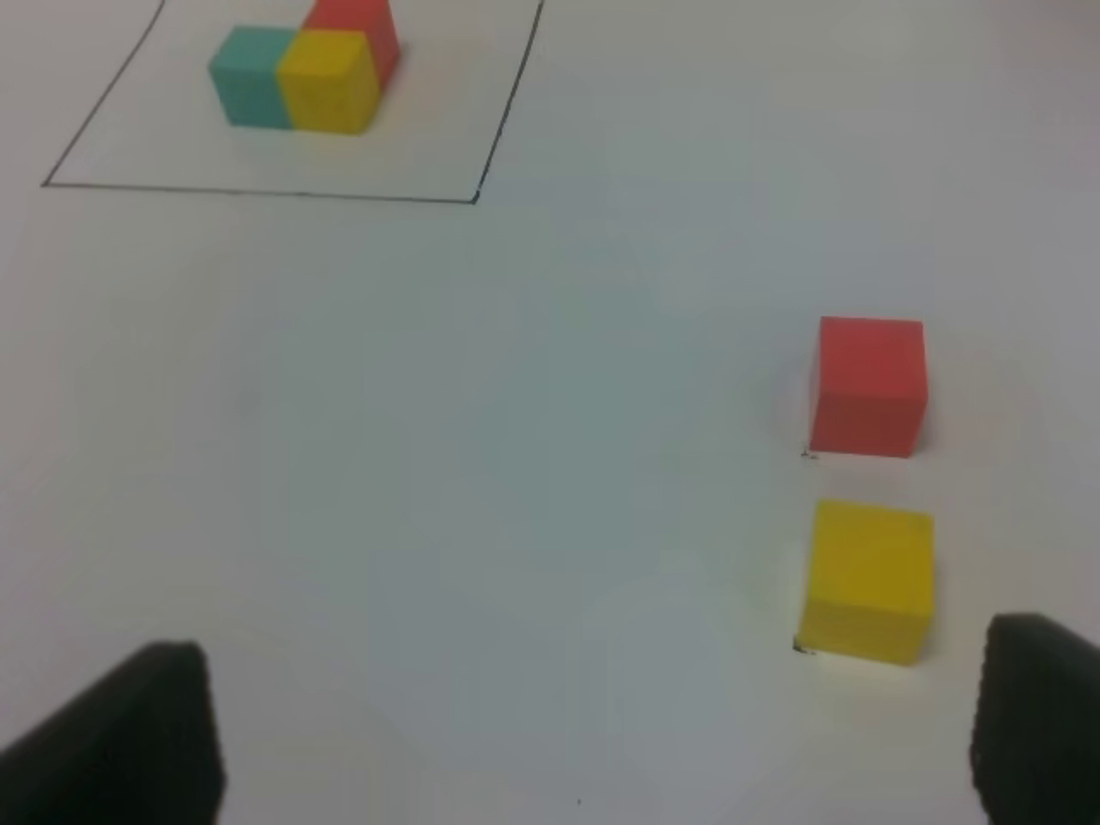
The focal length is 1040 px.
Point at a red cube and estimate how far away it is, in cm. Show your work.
Location: (868, 387)
Edge pixels: (866, 455), (876, 318)
Size in the image = √((876 - 866)² + (455 - 318)²) = 137 px
True size ≈ 5.6 cm
Depth = focal length × true size / size in the image = 1040 × 5.6 / 137 = 42.5 cm
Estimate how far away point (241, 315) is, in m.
0.52
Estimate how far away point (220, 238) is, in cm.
55.4
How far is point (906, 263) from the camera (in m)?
0.50
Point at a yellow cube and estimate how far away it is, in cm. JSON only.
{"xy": [868, 583], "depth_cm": 35.4}
